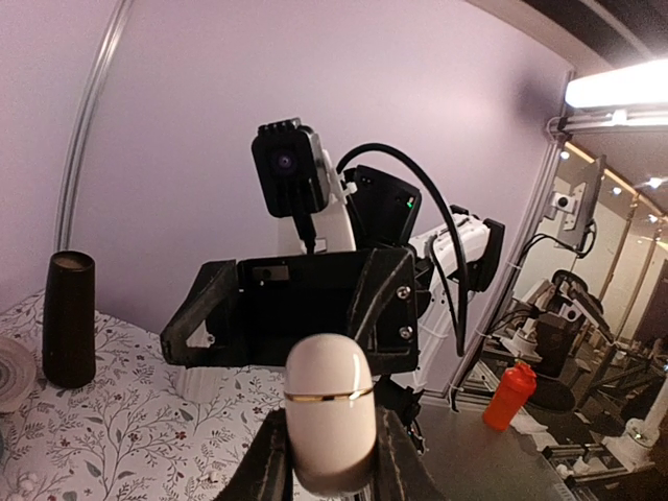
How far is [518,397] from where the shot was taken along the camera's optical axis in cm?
72.1

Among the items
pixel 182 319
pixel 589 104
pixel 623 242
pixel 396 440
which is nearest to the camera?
pixel 396 440

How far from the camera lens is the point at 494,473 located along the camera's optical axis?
1.874ft

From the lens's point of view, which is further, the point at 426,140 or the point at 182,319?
the point at 426,140

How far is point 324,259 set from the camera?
0.200m

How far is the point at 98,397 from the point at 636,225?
474.0cm

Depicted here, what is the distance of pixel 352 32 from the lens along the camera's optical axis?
0.636m

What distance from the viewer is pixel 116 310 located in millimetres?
736

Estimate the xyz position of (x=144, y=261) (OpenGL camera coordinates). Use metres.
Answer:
(-0.412, -0.035, -0.716)

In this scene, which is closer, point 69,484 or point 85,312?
point 69,484

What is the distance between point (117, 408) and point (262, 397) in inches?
10.88

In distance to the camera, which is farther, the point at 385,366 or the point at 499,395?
the point at 499,395

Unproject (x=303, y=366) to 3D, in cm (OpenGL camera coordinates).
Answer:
(-0.6, -2.8, -7.9)

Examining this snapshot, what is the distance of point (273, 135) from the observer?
182 mm

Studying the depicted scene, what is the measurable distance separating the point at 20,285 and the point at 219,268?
0.693m

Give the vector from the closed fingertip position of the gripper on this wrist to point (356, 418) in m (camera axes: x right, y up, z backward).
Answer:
(0.006, 0.012, 0.018)

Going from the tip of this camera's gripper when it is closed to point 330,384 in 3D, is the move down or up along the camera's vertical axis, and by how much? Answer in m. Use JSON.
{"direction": "up", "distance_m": 0.020}

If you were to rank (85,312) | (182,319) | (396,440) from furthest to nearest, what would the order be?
1. (85,312)
2. (182,319)
3. (396,440)

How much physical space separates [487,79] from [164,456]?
921 mm

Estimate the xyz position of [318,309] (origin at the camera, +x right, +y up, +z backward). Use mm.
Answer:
(-7, -37, -206)

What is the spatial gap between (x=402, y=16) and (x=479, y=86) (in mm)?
223

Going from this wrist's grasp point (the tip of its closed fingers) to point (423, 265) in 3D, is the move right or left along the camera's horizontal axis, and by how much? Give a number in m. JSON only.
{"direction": "right", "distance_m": 0.093}

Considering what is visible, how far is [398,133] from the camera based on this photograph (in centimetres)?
69.0

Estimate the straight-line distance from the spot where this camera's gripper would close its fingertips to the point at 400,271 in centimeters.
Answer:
9.0

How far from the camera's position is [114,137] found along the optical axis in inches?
25.62

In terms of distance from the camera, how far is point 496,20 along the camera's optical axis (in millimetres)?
640

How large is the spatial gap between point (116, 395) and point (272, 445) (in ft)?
1.847
